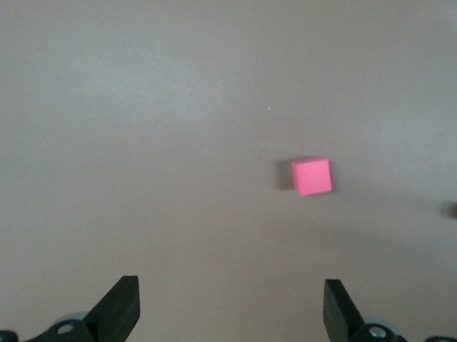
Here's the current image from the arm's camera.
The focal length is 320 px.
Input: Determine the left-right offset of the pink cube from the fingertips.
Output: Right by 0.119 metres
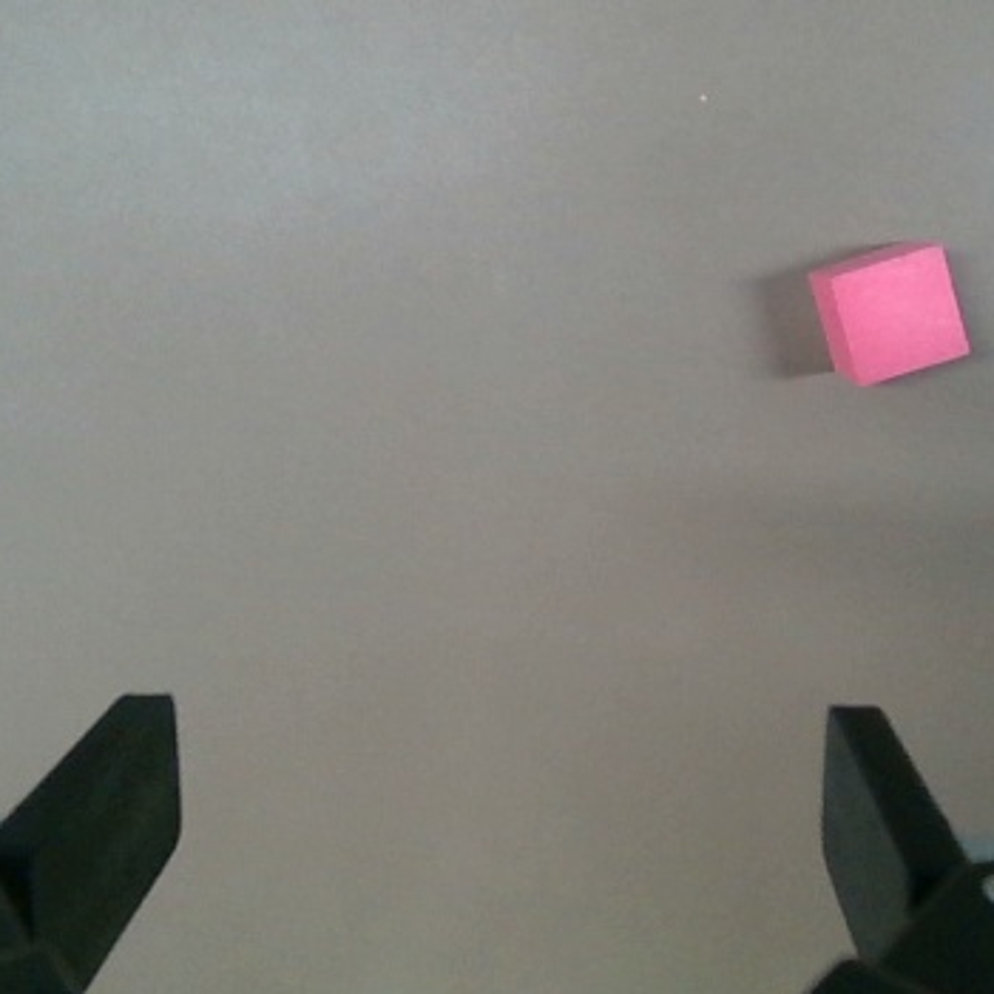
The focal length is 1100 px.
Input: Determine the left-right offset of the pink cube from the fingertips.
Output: Right by 0.172 metres
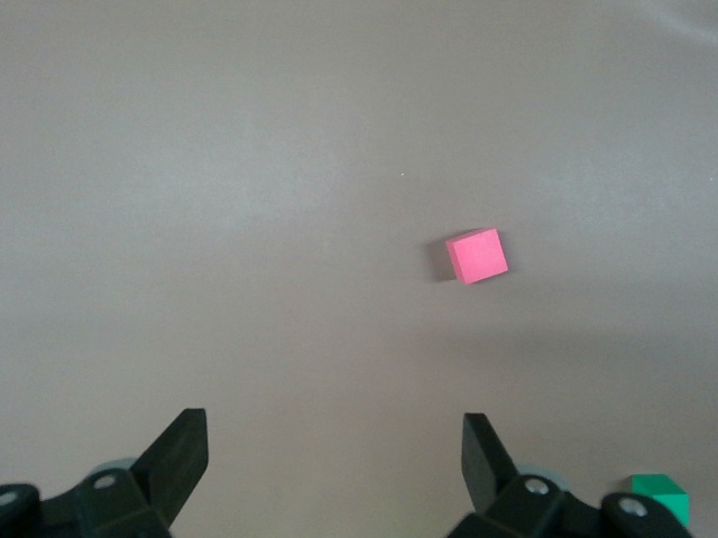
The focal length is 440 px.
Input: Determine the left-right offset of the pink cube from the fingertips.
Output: Right by 0.158 metres
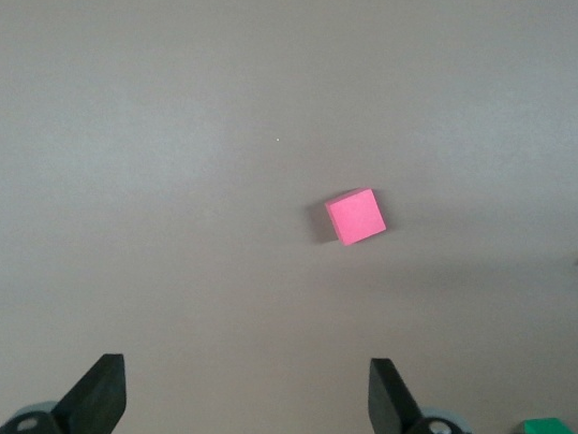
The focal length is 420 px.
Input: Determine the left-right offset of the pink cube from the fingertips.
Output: Right by 0.117 metres
